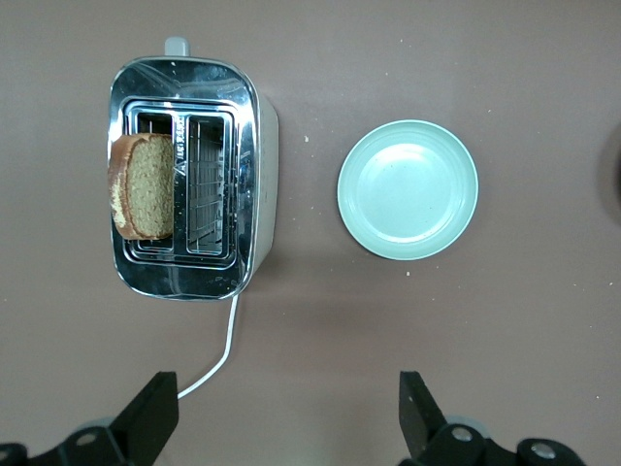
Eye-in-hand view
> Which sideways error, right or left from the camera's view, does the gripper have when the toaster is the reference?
Right
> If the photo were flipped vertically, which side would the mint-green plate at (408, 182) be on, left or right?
Right
